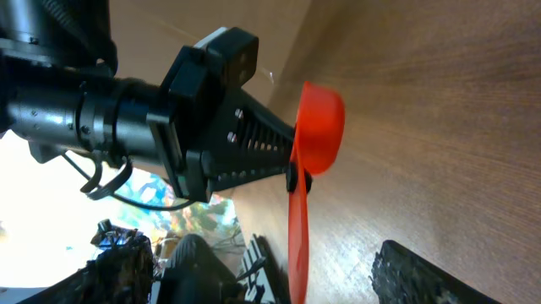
### left or right to line up w/ the orange-red plastic scoop?
right

### Tell me the distance between the camera and the orange-red plastic scoop. Measure in centimeters. A rough figure will do. Write numbers in words.
sixteen centimetres

### In the wrist camera, up or down from the end effector centerline, how far is the orange-red plastic scoop? Measure in centimeters. A rough figure will do. Write numbers in words.
three centimetres up

